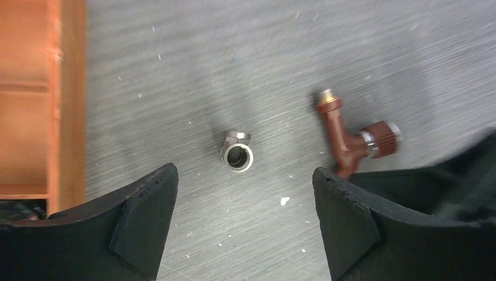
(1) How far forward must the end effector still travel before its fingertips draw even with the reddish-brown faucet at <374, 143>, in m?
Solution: 0.083
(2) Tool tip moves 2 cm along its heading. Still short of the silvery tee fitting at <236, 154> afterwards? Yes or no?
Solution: yes
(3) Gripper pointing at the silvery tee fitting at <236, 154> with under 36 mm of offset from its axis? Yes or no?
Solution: no
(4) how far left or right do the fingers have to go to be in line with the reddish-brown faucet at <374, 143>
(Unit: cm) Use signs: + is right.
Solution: +13.3
